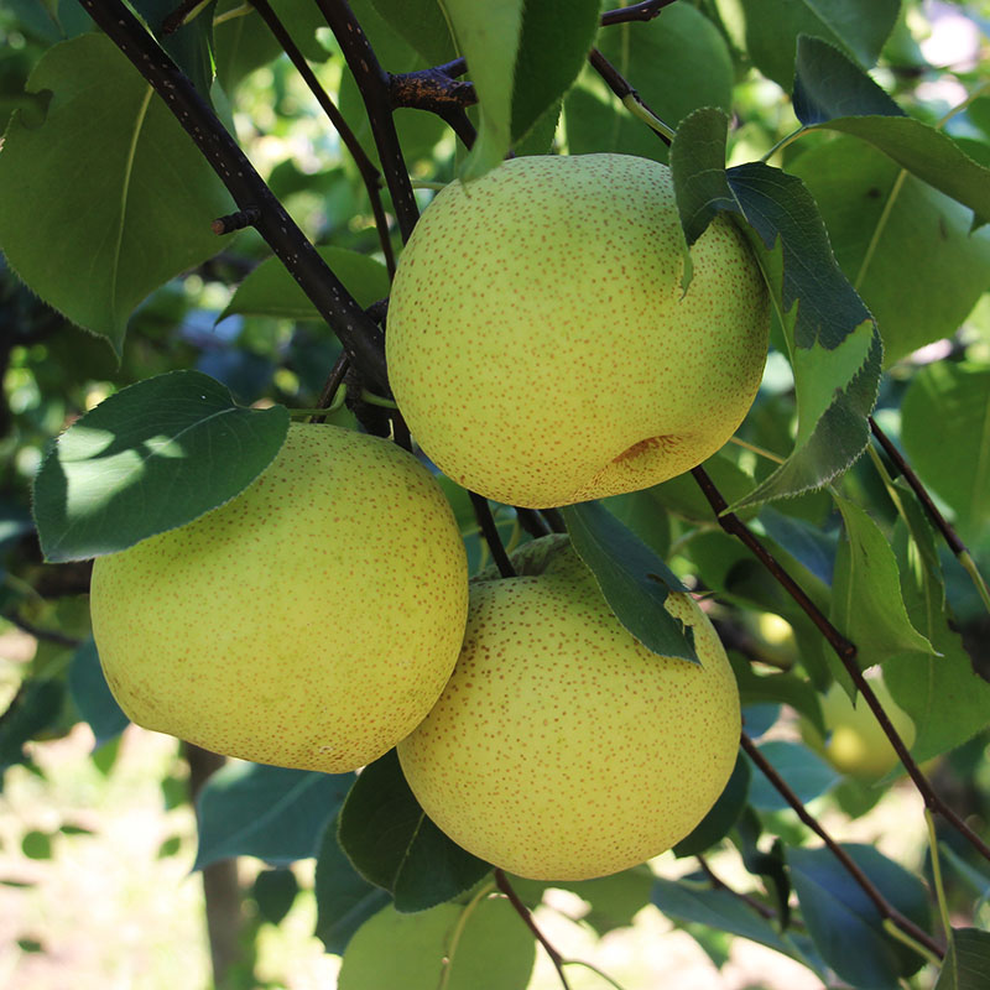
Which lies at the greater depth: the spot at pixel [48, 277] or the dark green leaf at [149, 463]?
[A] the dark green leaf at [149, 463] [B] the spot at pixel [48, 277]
B

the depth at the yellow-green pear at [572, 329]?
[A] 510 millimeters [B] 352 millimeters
B

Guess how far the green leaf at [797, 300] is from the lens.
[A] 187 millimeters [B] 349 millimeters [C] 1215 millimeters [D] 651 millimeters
B

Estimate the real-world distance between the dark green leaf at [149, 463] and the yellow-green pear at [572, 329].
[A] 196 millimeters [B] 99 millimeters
B

